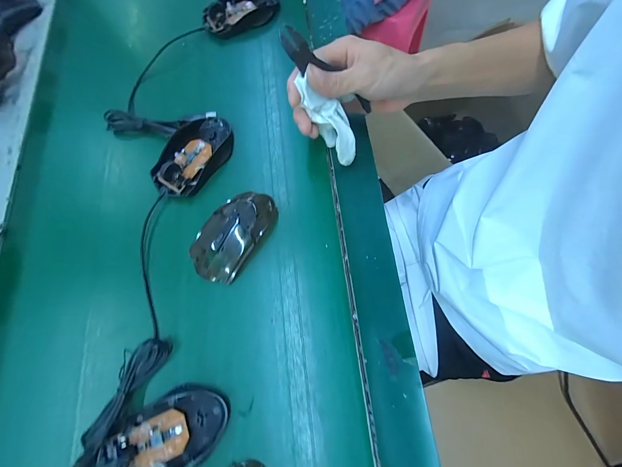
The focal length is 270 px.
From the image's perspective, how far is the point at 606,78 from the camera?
19.0cm

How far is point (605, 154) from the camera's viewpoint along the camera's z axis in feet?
0.694

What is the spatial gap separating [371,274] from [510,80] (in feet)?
0.865

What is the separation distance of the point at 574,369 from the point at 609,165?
297mm

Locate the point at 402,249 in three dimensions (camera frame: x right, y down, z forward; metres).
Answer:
(0.169, 0.030, 0.496)

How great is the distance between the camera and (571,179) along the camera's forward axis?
0.253 metres

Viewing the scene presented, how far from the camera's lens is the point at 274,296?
0.283 meters

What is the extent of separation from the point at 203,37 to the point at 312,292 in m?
0.393

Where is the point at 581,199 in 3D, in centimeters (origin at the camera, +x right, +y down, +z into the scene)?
(25.1, -3.1, 25.0)

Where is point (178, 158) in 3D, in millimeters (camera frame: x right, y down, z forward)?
(-159, -89, 322)

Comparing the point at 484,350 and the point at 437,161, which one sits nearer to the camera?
the point at 484,350

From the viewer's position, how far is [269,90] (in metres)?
0.360

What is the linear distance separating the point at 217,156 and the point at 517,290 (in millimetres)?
438

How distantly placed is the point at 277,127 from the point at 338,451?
1.156ft

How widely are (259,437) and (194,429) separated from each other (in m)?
0.060

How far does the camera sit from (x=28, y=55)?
0.405 meters

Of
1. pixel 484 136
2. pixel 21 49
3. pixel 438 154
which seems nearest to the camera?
pixel 21 49

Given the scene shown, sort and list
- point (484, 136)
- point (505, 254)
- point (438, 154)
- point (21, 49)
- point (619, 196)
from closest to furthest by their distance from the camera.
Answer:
point (619, 196) → point (505, 254) → point (21, 49) → point (438, 154) → point (484, 136)

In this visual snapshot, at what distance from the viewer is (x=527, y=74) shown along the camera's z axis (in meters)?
0.296

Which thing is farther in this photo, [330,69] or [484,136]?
[484,136]

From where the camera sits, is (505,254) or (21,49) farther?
(21,49)

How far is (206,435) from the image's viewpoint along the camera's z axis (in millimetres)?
244

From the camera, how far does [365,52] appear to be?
0.254m
